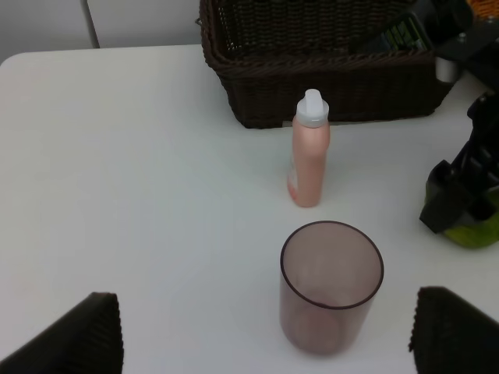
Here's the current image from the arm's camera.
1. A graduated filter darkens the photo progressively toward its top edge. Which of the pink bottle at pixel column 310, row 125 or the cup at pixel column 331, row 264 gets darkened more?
the pink bottle
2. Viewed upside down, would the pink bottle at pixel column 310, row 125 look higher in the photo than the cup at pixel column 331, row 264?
no
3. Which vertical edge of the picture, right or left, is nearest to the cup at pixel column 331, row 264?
right
